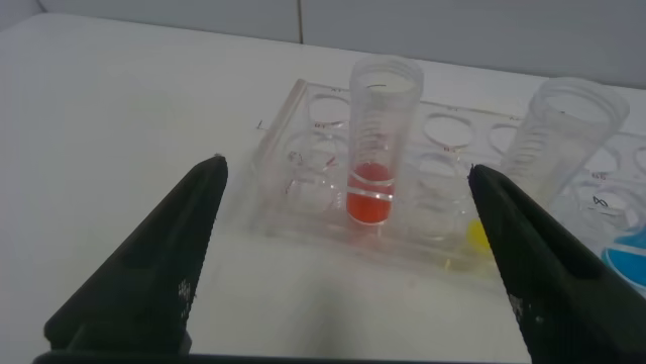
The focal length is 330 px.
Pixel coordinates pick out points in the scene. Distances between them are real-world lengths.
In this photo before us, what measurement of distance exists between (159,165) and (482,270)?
0.845ft

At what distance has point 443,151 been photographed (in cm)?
23.2

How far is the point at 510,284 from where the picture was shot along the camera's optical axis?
94 mm

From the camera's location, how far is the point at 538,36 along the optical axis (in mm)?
320

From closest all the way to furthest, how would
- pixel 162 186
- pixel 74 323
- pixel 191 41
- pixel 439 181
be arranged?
pixel 74 323
pixel 439 181
pixel 162 186
pixel 191 41

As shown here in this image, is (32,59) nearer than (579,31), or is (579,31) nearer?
(579,31)

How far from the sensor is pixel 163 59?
386 mm

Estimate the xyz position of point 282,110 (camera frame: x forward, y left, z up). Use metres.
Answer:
(0.316, 0.037, 0.072)

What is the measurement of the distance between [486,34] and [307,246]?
0.29 meters

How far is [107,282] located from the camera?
7.0 cm

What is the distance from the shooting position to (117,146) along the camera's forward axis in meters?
0.29

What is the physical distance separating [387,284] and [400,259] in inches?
0.79

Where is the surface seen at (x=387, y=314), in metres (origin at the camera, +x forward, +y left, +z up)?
(0.192, -0.039, -0.076)

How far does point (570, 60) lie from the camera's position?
327mm

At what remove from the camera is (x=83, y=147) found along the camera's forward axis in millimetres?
291

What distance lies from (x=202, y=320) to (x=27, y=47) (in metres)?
0.46

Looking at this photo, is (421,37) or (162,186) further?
(421,37)

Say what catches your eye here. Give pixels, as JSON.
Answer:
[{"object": "red test tube", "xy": [379, 152]}, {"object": "yellow-liquid tube", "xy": [565, 131]}, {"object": "clear rack", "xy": [303, 143]}]
